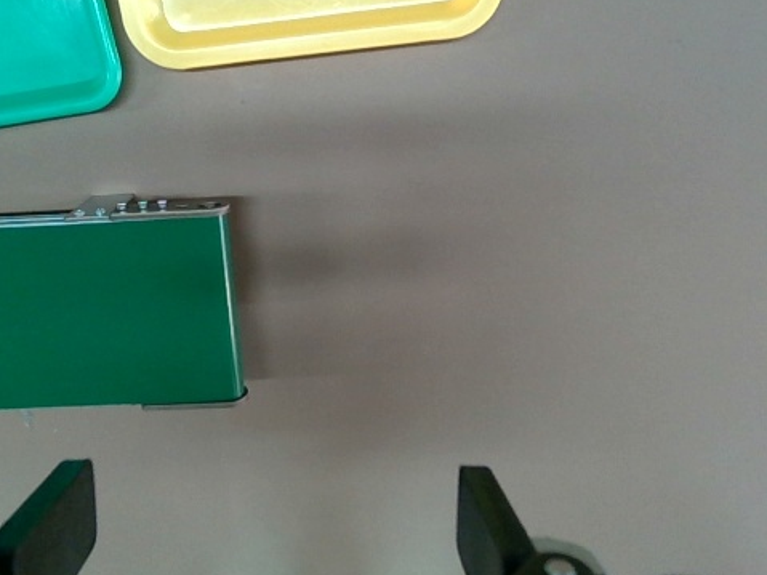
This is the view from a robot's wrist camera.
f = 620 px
lateral correction for the conveyor belt near (18, 317) ... left
the conveyor belt near (18, 317) forward distance from tips along the gripper's axis ... 29.3 cm
